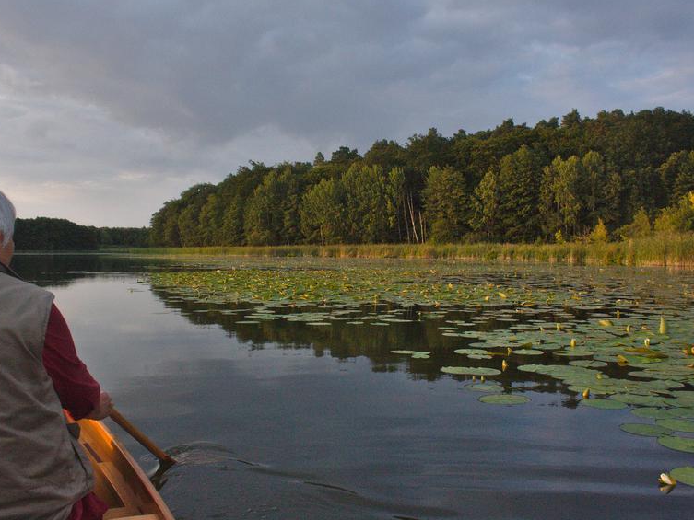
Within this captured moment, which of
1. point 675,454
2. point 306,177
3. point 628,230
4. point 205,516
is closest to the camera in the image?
point 205,516

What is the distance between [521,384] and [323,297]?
20.6 feet

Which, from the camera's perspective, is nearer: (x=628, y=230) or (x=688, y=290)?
(x=688, y=290)

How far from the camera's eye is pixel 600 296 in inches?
394

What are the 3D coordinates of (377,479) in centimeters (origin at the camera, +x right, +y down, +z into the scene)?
(15, 112, 286)

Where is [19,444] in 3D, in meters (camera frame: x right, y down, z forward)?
(-0.88, 0.50, 1.50)

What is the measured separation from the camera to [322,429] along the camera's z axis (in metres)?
3.58

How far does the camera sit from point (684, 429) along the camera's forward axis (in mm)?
3291

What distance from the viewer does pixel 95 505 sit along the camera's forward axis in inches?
72.9

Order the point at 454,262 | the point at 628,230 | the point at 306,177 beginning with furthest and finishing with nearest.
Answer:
the point at 306,177 → the point at 628,230 → the point at 454,262

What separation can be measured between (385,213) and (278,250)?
44.5 ft

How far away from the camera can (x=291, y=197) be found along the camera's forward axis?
217ft

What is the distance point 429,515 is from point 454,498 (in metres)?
0.23

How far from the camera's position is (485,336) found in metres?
6.34

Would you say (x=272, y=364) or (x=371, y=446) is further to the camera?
(x=272, y=364)

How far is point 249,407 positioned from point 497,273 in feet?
48.5

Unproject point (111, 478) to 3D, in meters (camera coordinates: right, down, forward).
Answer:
(-1.02, 0.95, 2.43)

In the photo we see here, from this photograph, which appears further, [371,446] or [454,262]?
[454,262]

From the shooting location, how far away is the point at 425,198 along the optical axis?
178 feet

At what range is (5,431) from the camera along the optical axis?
4.86ft

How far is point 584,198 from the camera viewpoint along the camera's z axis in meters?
46.0

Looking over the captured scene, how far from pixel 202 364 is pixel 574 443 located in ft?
11.3

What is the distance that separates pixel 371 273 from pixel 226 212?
60.7 metres
